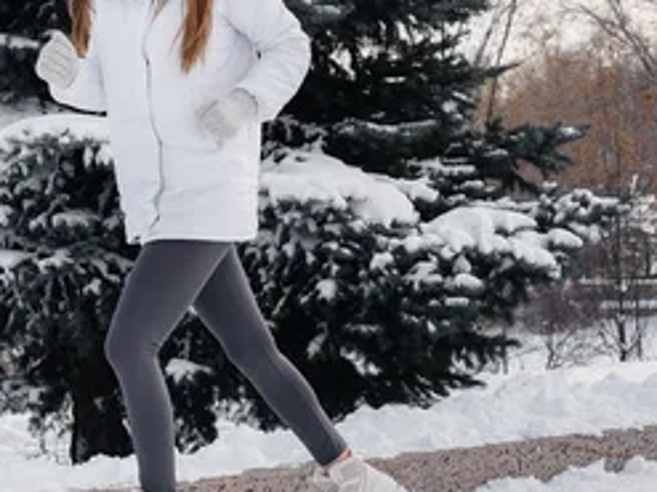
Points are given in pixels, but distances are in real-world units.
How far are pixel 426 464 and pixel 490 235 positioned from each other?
8.20 feet

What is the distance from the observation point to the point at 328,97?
953 centimetres

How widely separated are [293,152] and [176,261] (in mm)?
4181

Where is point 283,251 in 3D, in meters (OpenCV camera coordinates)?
(-0.21, 0.02, 8.44)

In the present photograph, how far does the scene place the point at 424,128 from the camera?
9204mm

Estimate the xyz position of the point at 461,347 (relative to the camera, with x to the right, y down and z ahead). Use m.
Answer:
(0.66, 0.50, 9.30)

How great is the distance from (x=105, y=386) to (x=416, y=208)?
6.13 ft

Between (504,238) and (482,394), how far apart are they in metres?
1.37

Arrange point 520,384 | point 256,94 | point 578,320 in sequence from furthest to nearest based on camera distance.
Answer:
point 578,320
point 520,384
point 256,94

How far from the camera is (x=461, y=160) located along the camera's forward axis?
9.70 m

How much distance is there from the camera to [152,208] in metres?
4.71

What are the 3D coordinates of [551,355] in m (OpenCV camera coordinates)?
(3.65, 1.78, 30.67)

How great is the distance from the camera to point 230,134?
4626 millimetres

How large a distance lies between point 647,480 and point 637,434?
0.93ft

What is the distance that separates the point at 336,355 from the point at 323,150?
1.04m

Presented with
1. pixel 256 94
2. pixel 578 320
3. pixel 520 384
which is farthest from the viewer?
pixel 578 320

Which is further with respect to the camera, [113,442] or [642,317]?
[642,317]

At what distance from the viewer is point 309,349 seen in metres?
9.01

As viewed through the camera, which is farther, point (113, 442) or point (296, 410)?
point (113, 442)

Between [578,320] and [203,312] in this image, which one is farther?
[578,320]

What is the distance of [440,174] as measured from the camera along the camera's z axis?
943 centimetres

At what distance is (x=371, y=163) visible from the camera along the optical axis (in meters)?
9.34

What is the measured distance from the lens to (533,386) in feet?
24.6
